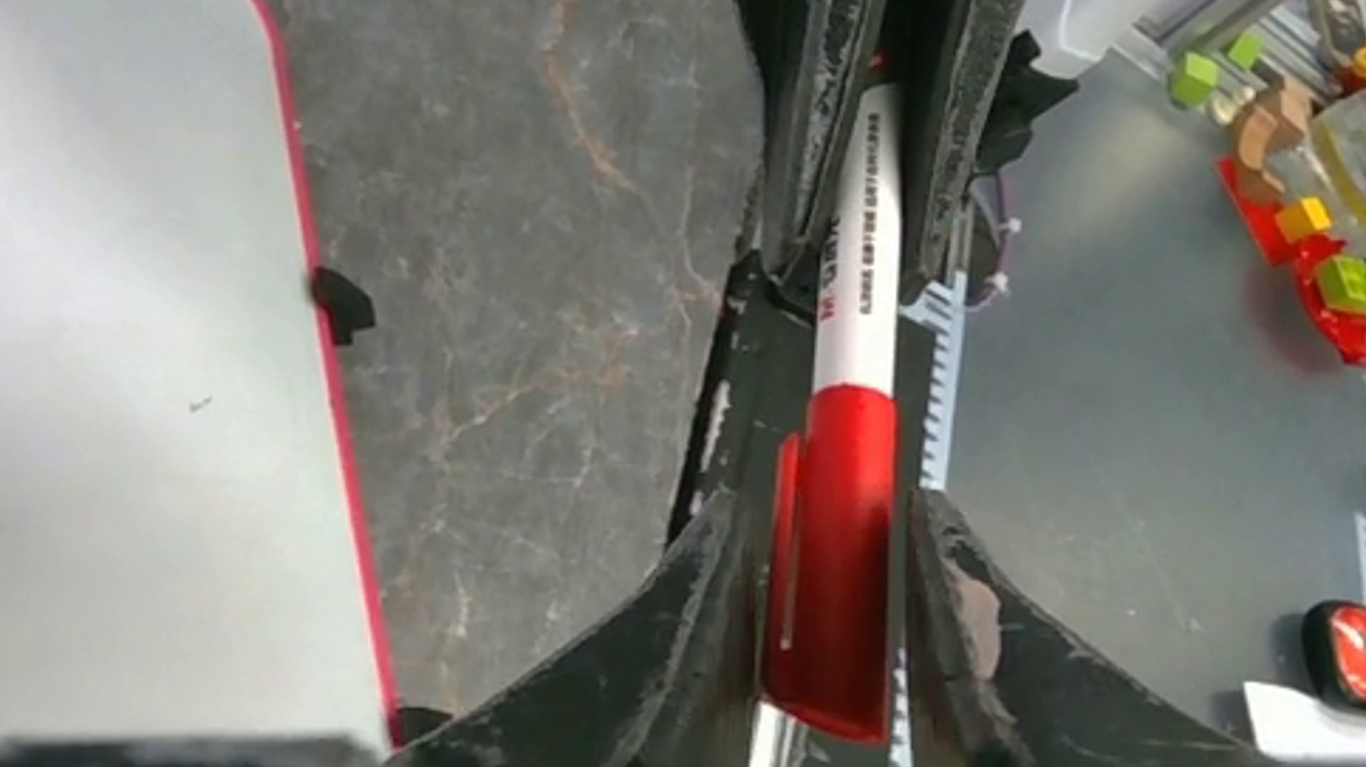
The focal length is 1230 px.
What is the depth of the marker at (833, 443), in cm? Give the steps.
Real size ≈ 7.2 cm
Endpoints: (823, 730), (844, 161)
Apparent size = √((844 - 823)² + (730 - 161)²) = 569 px
Depth = focal length · real size / apparent size = 1230 · 7.2 / 569 = 15.6 cm
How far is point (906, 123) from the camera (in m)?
0.162
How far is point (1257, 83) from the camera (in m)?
0.986
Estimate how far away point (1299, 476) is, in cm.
78.9
